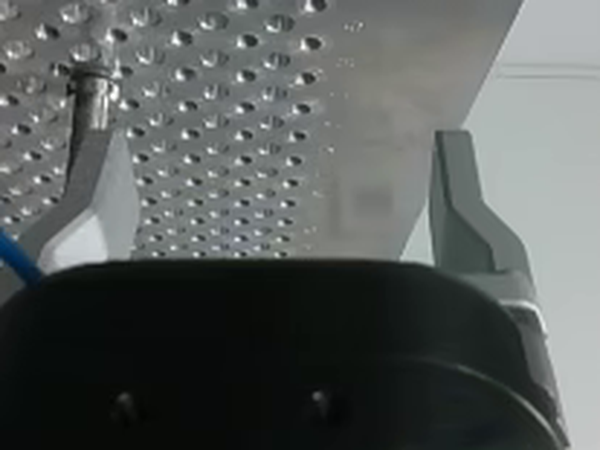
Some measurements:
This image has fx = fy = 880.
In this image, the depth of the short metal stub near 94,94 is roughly 0.292 m.
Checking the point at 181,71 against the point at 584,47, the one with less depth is the point at 181,71.
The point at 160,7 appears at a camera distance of 0.260 m.
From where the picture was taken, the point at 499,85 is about 1.446 m away.
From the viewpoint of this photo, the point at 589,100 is 1.447 m away.
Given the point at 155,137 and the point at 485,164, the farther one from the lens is the point at 485,164.
